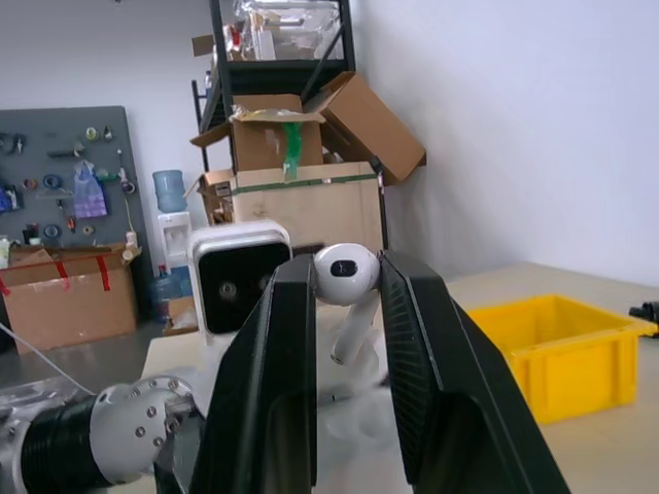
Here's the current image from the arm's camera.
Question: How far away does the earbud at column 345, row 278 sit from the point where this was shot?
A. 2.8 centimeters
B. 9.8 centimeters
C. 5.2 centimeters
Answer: B

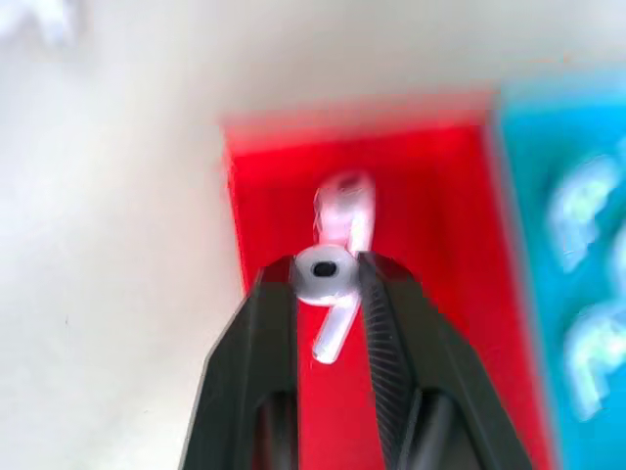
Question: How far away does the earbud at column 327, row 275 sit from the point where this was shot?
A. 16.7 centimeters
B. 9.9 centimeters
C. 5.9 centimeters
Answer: B

